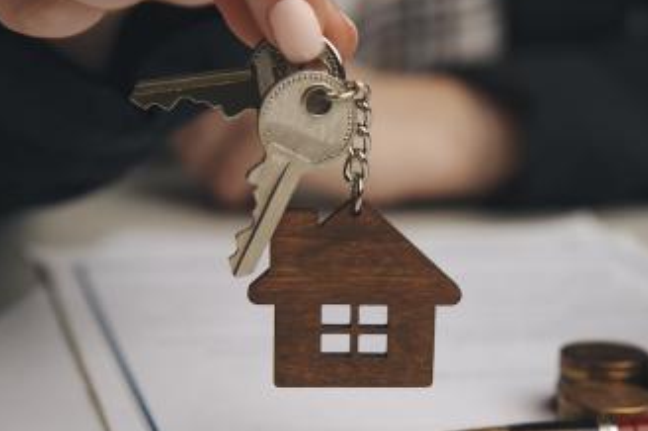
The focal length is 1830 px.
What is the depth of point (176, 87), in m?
0.437
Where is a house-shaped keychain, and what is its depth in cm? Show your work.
Pixel: (350, 303)
Opposite edges: (275, 236), (431, 374)
Size in the image = sqrt((431 - 275)^2 + (374 - 236)^2) = 208 px
True size ≈ 4.9 cm
Distance = focal length * true size / size in the image = 1830 * 4.9 / 208 = 43.1 cm
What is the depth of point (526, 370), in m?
0.529
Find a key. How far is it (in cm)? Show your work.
Pixel: (232, 82)
Opposite edges: (133, 101), (340, 60)
Size in the image = sqrt((340 - 133)^2 + (101 - 60)^2) = 211 px
True size ≈ 5.0 cm
Distance = focal length * true size / size in the image = 1830 * 5.0 / 211 = 43.4 cm
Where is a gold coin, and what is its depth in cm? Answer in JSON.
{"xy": [611, 398], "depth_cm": 47.2}
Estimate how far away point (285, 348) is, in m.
0.432
